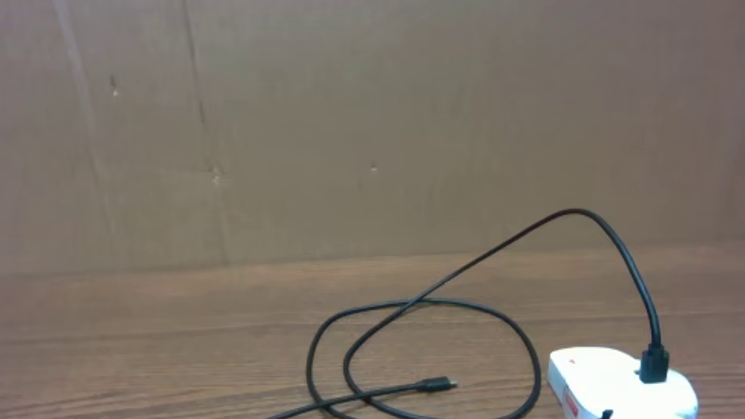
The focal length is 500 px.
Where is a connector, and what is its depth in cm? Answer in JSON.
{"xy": [655, 362], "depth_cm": 29.0}
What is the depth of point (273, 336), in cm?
48.0
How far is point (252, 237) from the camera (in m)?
0.637
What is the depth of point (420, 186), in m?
0.604
